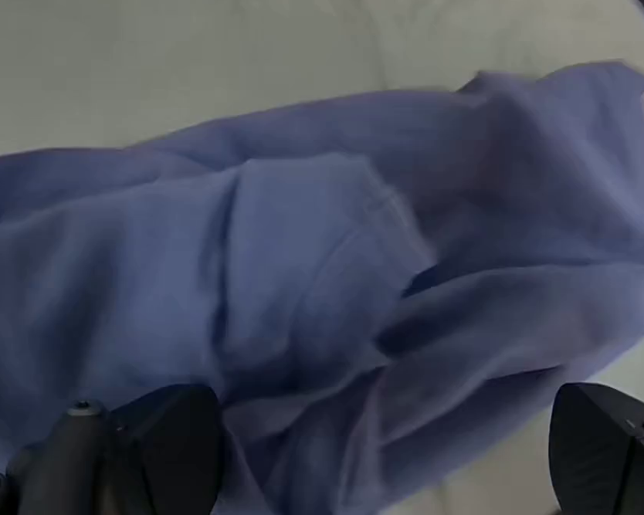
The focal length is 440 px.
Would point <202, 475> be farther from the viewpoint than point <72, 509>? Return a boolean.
True
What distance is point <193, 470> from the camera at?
3.8 inches
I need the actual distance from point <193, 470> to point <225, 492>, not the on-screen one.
1.0 inches
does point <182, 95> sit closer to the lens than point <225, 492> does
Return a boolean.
False
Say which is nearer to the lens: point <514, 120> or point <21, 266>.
Point <21, 266>
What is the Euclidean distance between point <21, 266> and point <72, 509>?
3.5 inches
